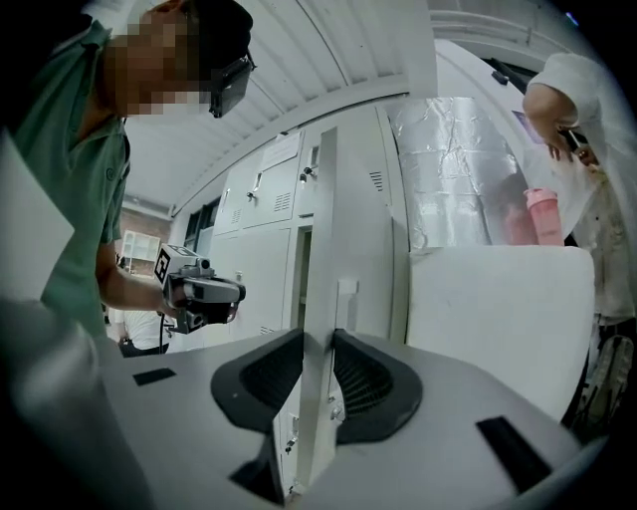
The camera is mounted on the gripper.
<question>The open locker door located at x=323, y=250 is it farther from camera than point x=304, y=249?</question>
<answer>no</answer>
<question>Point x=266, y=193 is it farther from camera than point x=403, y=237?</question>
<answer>yes</answer>
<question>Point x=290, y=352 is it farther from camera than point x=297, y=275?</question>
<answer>no</answer>
